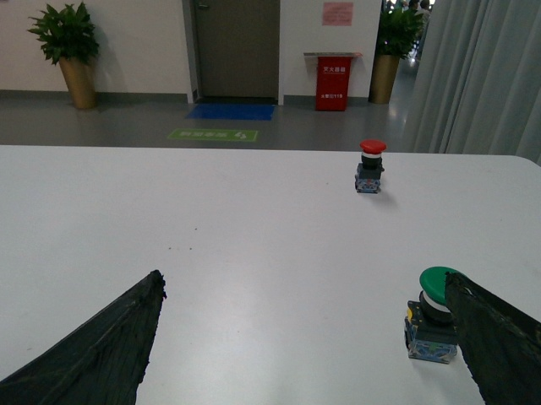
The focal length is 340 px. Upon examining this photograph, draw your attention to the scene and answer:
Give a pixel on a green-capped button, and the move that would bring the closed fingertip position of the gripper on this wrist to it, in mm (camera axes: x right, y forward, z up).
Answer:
(432, 315), offset (111, 146, -58)

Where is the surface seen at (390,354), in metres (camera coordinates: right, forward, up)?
(0.099, 0.277, -0.123)

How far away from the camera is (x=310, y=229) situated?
431 millimetres

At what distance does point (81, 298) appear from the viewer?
327 millimetres

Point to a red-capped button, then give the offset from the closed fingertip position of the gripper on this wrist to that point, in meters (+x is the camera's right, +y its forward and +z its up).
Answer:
(371, 165), offset (0.139, 0.391, 0.082)

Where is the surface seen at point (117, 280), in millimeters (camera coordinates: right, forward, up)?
(-160, 350, -78)

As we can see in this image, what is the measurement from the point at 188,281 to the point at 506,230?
40.3 cm

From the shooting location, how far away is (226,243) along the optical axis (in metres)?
0.407

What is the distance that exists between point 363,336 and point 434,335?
63 mm

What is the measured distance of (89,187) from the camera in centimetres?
52.9

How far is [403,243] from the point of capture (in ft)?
1.340

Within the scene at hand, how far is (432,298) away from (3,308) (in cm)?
37.8

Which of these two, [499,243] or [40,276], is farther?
[499,243]

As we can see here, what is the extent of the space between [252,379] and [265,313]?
2.60 inches

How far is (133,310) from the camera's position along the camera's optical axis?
80 mm

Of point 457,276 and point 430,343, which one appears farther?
point 430,343

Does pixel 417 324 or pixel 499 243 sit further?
pixel 499 243

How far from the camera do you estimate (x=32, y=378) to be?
6.0 cm

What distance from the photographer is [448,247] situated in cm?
40.1
